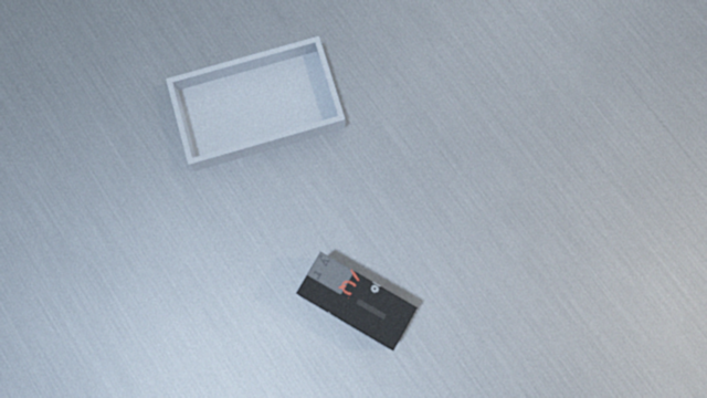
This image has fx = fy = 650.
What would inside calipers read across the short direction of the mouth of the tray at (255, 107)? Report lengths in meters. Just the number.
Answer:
0.04
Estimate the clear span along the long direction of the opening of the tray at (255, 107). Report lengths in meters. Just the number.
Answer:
0.08
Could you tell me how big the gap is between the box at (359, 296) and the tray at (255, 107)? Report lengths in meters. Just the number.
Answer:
0.07
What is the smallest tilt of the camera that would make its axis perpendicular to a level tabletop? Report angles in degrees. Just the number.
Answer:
12
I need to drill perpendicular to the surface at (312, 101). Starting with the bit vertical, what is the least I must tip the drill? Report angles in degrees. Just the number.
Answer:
0
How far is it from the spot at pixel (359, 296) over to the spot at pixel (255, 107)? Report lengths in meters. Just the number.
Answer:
0.12
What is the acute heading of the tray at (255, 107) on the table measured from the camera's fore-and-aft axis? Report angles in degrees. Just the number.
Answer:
73
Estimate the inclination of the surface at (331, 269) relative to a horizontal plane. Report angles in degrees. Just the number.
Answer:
0
